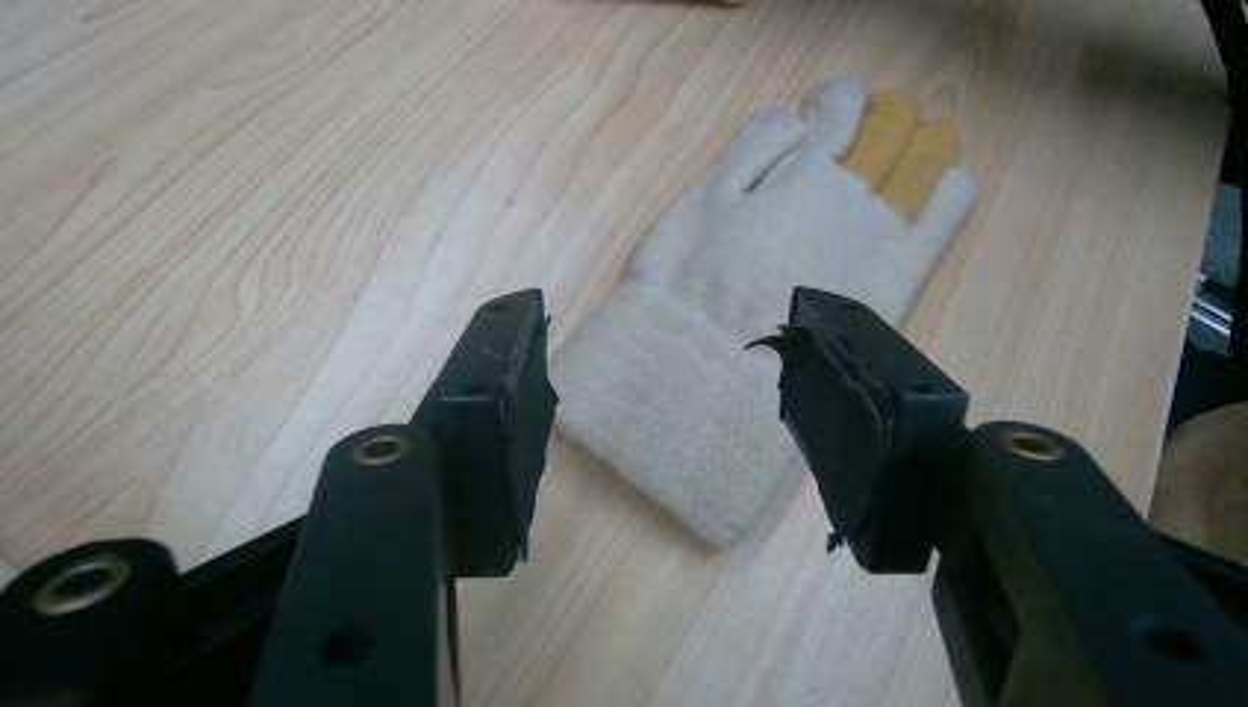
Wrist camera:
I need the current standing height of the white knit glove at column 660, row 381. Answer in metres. around 0.027 m
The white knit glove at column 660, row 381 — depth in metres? around 0.183 m
